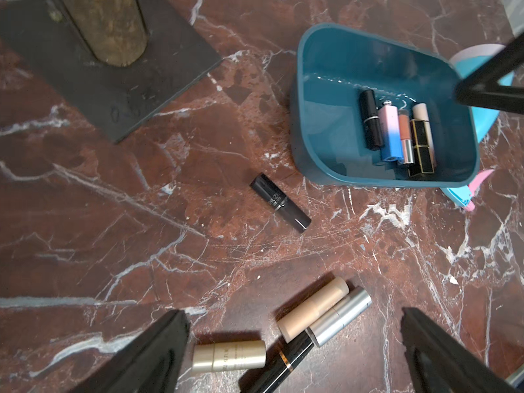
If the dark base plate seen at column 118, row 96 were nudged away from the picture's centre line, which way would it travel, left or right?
Left.
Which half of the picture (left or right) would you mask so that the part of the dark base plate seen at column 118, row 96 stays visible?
Right.
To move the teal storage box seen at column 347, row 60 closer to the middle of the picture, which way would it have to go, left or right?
Left.
